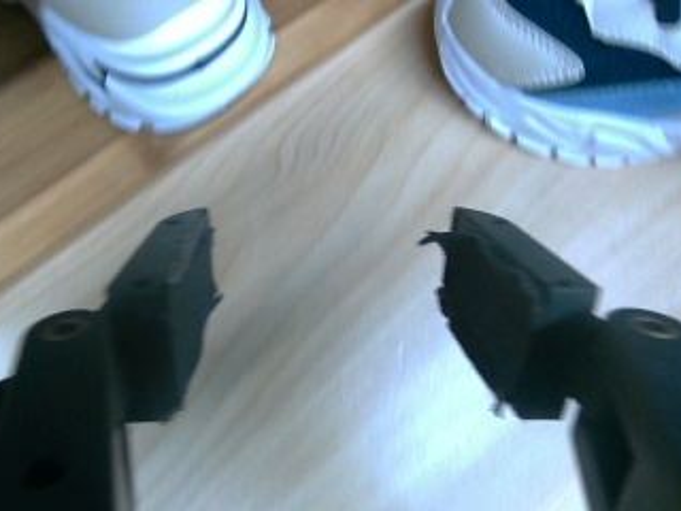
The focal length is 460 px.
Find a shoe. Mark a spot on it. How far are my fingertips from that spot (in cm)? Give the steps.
Where the fingertips would meet: pixel (341, 264), depth ~ 11.2 cm
Shoe: pixel (162, 58), depth ~ 16.2 cm
Forward = object depth - fingertip depth = 16.2 - 11.2 = 5.0 cm
Right of the fingertips ~ -5.8 cm
Down from the fingertips ~ -7.2 cm
Distance = sqrt(forward**2 + right**2 + down**2) = sqrt(5.0**2 + (-5.8)**2 + (-7.2)**2) = 10.5 cm
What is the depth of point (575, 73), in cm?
16.9
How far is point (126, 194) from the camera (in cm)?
19.3
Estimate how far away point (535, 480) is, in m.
0.172
